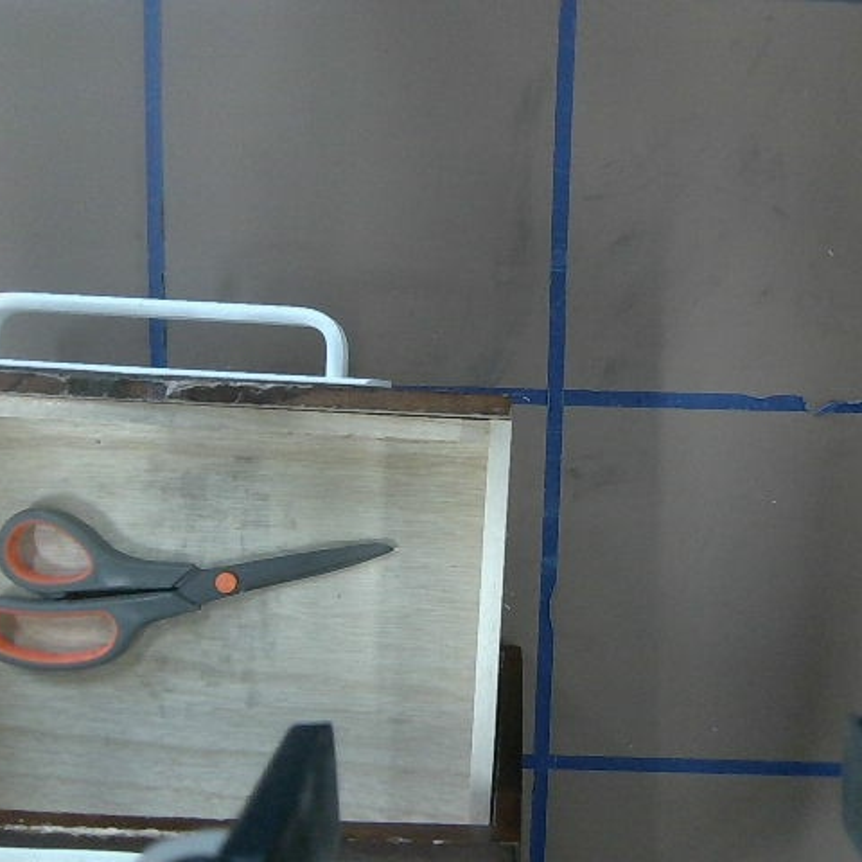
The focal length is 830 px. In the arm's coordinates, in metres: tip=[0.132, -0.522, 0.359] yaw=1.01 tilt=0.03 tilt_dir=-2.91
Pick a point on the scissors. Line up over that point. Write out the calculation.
Scissors: at (105, 593)
Going straight down, the gripper lands at: (552, 480)
Gap right in the picture ≈ -0.214 m
Gap up in the picture ≈ -0.032 m
Picture right, in the arm's axes = (cos(yaw), sin(yaw)) = (cos(1.01), sin(1.01)) = (0.532, 0.847)
Picture up, in the arm's axes = (-sin(yaw), cos(yaw)) = (-0.847, 0.532)
Move = gap right · picture right + gap up · picture up = -0.214 · (0.532, 0.847) + (-0.032) · (-0.847, 0.532) = (-0.087, -0.198) m
Goal = tip + move = (0.132, -0.522) + (-0.087, -0.198) = (0.045, -0.720) m
Length of the move = √((-0.087)² + (-0.198)²) = 0.216 m
Lined up to begin with (within 0.02 m)? 0.216 ≥ 0.02, so no
